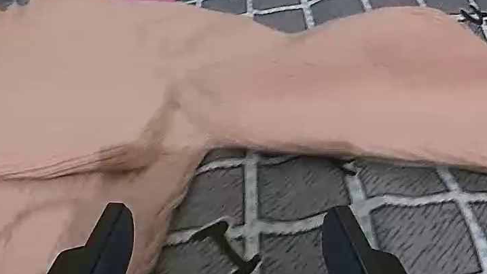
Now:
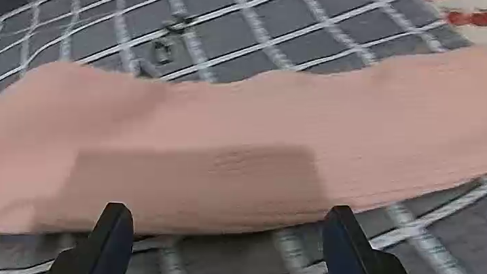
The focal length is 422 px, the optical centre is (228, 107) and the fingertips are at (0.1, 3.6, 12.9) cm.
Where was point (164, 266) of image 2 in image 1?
out of view
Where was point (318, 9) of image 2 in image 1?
out of view
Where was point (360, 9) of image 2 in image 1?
out of view
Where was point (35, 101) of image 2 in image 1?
[393, 39]
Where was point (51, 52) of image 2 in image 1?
[339, 1]
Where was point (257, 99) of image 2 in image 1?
out of view
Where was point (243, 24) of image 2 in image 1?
out of view
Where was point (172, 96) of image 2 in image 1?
out of view
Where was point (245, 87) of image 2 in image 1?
out of view
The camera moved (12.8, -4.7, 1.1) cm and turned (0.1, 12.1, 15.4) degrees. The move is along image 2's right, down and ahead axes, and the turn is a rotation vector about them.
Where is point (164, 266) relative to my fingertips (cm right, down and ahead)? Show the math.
In image 1: out of view, so can't triangulate
Depth by eye ~ 14.4 cm
Right of the camera ~ -2.3 cm
Down from the camera ~ 5.8 cm
From the fingertips = (right, down, depth) - fingertips = (-2.3, 5.8, 14.4) - (0.1, 3.6, 12.9) = (-2.4, 2.2, 1.5) cm
Between the fingers? no
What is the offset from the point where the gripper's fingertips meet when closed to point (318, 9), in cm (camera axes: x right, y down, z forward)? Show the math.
In image 1: out of view, so can't triangulate
Depth by eye ~ 26.9 cm
Right of the camera ~ 5.9 cm
Down from the camera ~ -6.4 cm
From the fingertips = (right, down, depth) - fingertips = (5.9, -6.4, 26.9) - (0.1, 3.6, 12.9) = (5.8, -10.0, 14.0) cm
Between the fingers? no
